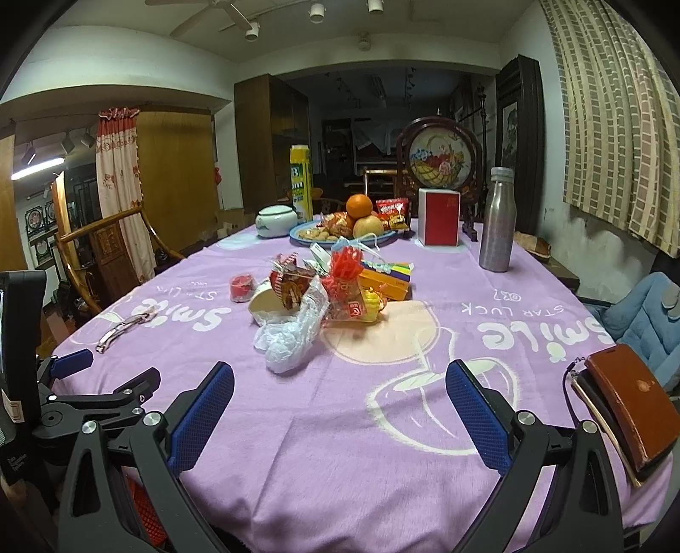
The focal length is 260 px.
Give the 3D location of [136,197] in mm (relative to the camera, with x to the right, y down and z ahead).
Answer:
(-1574, -707, 1459)

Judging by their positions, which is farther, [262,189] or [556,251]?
[262,189]

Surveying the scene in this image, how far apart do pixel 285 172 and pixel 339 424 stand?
2891 millimetres

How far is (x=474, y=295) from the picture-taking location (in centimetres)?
39.9

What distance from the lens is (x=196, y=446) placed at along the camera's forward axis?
0.071 meters

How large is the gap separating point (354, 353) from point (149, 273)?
2.100 meters

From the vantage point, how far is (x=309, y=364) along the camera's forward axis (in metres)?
0.280

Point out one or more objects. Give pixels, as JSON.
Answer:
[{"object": "phone", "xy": [625, 413]}]

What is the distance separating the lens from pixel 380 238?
0.658 m

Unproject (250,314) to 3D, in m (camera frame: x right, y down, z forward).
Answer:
(-0.141, 0.038, 0.386)

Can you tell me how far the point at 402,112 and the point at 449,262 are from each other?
5.301 m

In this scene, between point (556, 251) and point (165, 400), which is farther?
point (556, 251)

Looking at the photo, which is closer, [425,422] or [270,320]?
[425,422]

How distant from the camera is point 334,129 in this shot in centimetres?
482.2

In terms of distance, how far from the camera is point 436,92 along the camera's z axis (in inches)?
130.62

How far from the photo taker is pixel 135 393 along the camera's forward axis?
124mm

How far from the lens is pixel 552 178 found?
1.218m

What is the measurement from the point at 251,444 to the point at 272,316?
199mm
